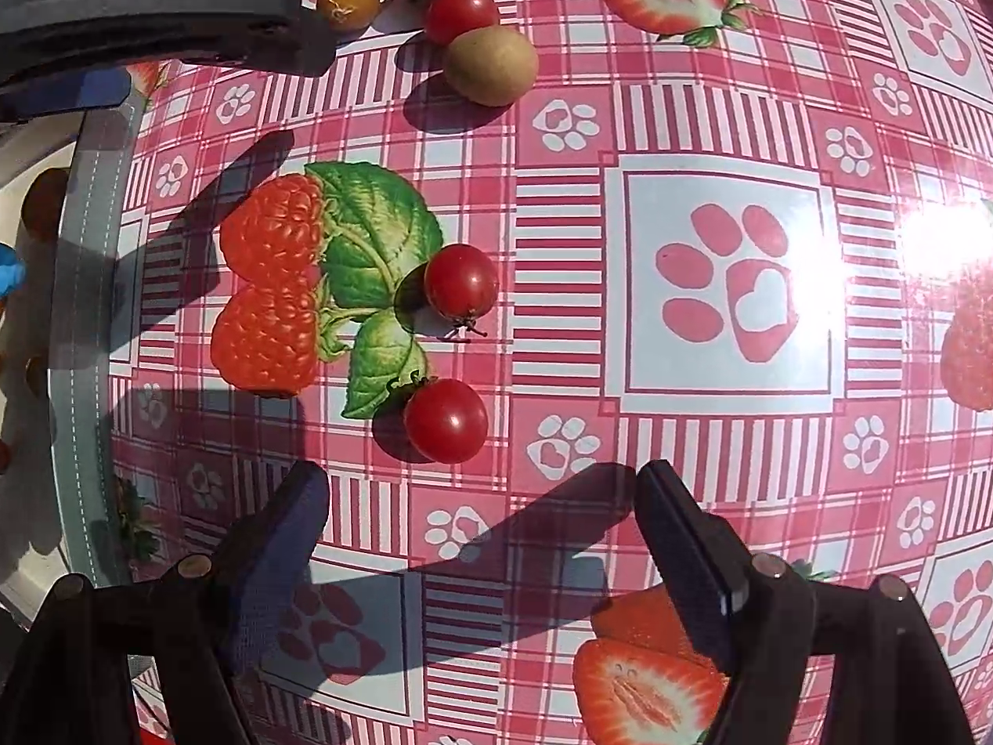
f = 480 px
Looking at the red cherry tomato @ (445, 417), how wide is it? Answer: 2.1 centimetres
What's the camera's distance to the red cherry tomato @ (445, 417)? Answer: 12.0 centimetres
